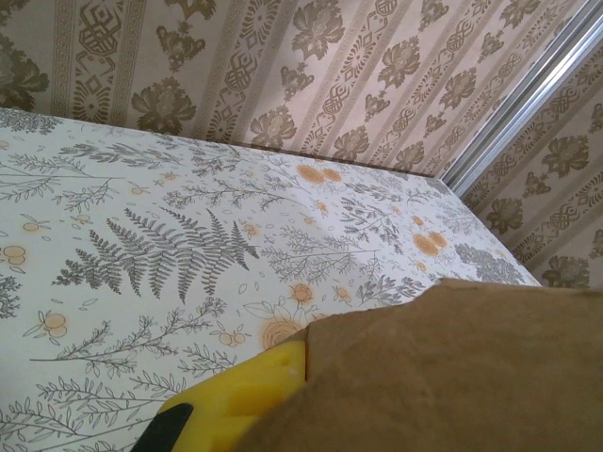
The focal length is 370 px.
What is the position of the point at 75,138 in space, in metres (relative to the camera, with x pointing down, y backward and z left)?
(-0.082, -0.340, 0.214)

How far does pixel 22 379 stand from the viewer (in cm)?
19.0

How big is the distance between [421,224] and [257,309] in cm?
32.6

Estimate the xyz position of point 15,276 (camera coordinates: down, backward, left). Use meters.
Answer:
(0.031, -0.226, 0.180)

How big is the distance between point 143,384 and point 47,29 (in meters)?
0.310

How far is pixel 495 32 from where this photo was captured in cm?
52.4

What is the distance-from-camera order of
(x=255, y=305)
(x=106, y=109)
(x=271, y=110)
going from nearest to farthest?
(x=255, y=305), (x=106, y=109), (x=271, y=110)

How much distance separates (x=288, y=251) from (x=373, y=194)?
22.2 centimetres

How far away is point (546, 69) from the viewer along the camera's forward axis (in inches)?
23.41

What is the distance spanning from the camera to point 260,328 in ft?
0.919

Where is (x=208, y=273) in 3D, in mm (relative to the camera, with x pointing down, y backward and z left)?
(38, -296, 78)

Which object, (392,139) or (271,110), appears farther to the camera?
(392,139)

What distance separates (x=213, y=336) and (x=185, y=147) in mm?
236

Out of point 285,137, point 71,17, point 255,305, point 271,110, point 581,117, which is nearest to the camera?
point 255,305

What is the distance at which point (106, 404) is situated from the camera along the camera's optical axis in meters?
0.199

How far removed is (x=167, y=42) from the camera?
0.361m

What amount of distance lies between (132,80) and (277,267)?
243 mm

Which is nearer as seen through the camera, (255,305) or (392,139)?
(255,305)

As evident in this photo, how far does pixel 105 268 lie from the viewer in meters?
0.258

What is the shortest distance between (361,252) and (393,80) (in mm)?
261

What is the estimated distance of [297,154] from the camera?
0.539m

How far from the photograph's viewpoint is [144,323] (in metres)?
0.242

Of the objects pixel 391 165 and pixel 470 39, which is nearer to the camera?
pixel 470 39
